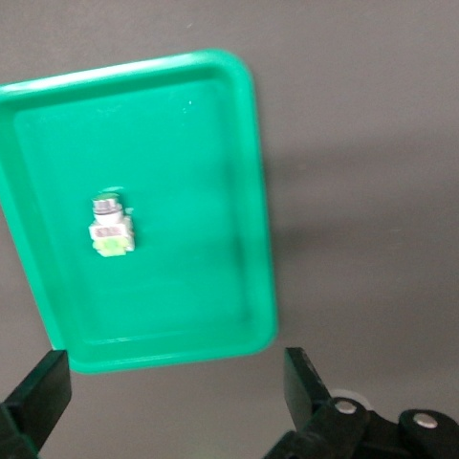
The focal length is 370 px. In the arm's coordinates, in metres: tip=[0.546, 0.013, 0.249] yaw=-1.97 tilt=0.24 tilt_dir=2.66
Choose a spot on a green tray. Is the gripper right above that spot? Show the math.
Green tray: at (159, 131)
Where the gripper would land: (196, 215)
Error right in the picture ≈ -0.036 m
Error up in the picture ≈ 0.090 m
Picture right, in the arm's axes = (cos(yaw), sin(yaw)) = (cos(-1.97), sin(-1.97)) = (-0.389, -0.921)
Picture up, in the arm's axes = (-sin(yaw), cos(yaw)) = (0.921, -0.389)
Move = error right · picture right + error up · picture up = -0.036 · (-0.389, -0.921) + 0.090 · (0.921, -0.389) = (0.097, -0.002) m
New position = tip + move = (0.546, 0.013) + (0.097, -0.002) = (0.643, 0.011) m
Length of the move = √(0.097² + (-0.002)²) = 0.097 m
Lined up (within 0.02 m)? 0.097 ≥ 0.02, so no
